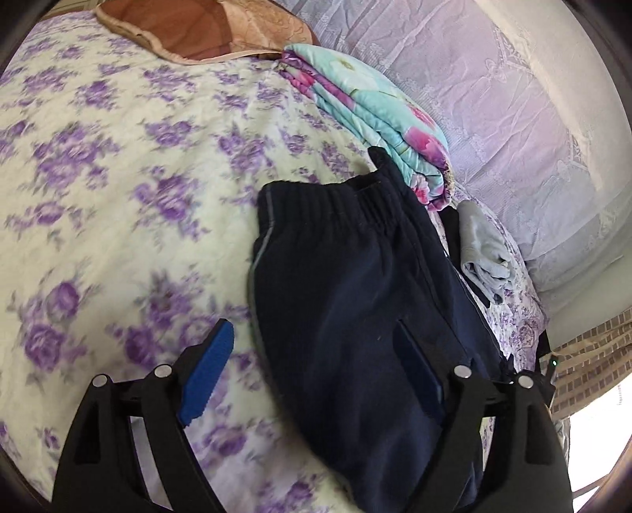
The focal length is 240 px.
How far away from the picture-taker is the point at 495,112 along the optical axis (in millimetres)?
525

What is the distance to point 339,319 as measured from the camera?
149mm

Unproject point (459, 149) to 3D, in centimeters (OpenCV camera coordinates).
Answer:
(50.9, -38.3, 66.7)

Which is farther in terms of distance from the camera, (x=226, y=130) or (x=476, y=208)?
(x=476, y=208)

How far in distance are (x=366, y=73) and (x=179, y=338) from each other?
0.613 m

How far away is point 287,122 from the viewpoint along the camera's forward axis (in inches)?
11.15

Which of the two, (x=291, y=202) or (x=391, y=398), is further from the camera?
(x=291, y=202)

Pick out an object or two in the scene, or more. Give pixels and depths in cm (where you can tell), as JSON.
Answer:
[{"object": "brown pillow", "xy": [189, 28]}, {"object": "pale sheet", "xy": [118, 166], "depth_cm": 11.6}, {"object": "lilac lace curtain", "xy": [454, 79]}, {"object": "folded turquoise quilt", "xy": [379, 118], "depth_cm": 38.9}, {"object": "dark navy pants", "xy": [355, 284]}, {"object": "small grey garment", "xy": [479, 248], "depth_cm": 48.1}]

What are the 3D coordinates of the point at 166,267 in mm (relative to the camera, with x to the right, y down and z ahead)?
(-77, 4, 112)

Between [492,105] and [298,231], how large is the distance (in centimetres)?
85.7

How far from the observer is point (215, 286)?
12.9 cm

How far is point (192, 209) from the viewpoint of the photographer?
14.0cm

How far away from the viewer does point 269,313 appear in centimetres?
13.5

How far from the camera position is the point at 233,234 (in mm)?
154

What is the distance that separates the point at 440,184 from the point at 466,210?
0.696 feet

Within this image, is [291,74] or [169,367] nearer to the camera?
[169,367]

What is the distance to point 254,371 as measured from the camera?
0.120m

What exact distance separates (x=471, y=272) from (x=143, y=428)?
61.6 cm
